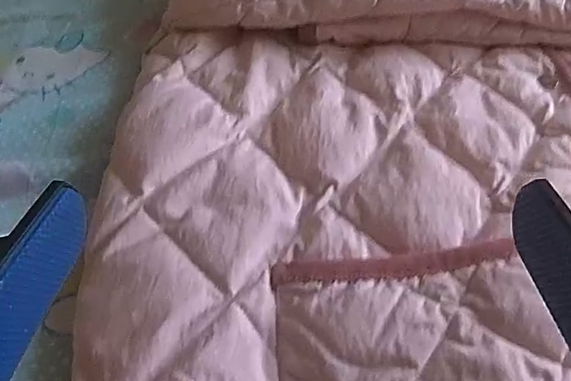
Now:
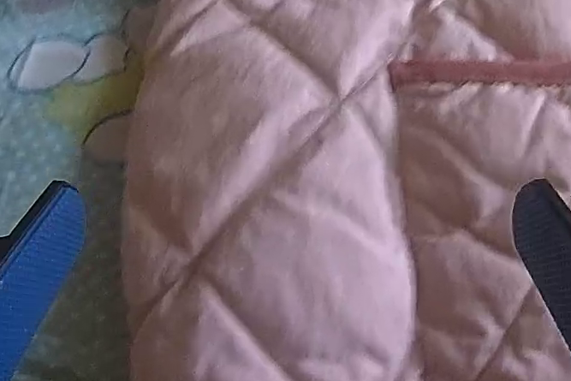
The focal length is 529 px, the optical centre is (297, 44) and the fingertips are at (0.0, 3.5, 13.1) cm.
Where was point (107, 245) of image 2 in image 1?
out of view
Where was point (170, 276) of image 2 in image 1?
out of view
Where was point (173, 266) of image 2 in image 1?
out of view
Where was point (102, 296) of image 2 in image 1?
out of view
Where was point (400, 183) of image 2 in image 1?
[276, 362]
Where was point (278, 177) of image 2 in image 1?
[179, 361]
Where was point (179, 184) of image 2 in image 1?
[109, 363]
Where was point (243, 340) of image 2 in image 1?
out of view
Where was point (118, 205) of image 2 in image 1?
[69, 367]
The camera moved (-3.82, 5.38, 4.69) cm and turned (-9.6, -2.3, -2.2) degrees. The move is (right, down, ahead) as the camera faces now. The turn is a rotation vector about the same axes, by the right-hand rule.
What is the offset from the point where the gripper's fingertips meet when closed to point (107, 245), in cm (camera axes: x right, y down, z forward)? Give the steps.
Match in image 1: out of view, so can't triangulate
Depth ≈ 16.7 cm
Right of the camera ≈ -6.6 cm
Down from the camera ≈ 7.0 cm
From the fingertips = (right, down, depth) - fingertips = (-6.6, 7.0, 16.7) - (0.0, 3.5, 13.1) = (-6.6, 3.5, 3.6) cm
Between the fingers? no
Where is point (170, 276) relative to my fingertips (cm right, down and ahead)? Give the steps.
Match in image 1: out of view, so can't triangulate
Depth ≈ 13.6 cm
Right of the camera ≈ -3.6 cm
Down from the camera ≈ 6.6 cm
From the fingertips = (right, down, depth) - fingertips = (-3.6, 6.6, 13.6) - (0.0, 3.5, 13.1) = (-3.6, 3.1, 0.5) cm
Between the fingers? no
